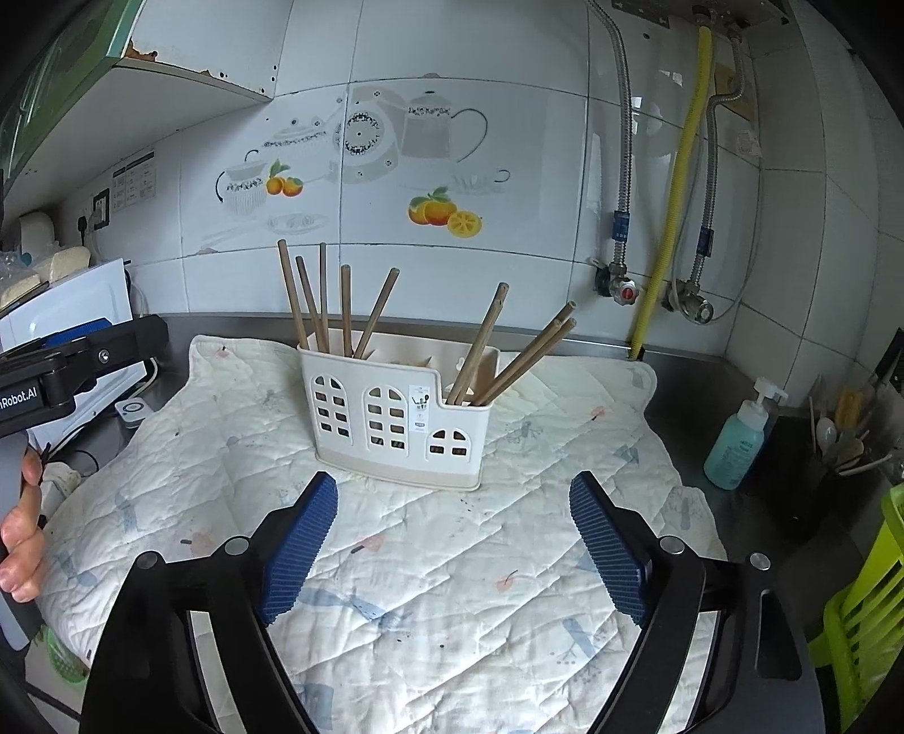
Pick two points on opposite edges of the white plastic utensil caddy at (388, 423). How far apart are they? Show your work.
True size ~ 15.6 cm
Endpoints: (381, 479), (400, 335)
Size in the image = sqrt((400 - 381)**2 + (479 - 335)**2) = 145 px
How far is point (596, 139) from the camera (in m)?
0.356
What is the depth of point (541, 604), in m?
0.240
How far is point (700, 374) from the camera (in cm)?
47.7
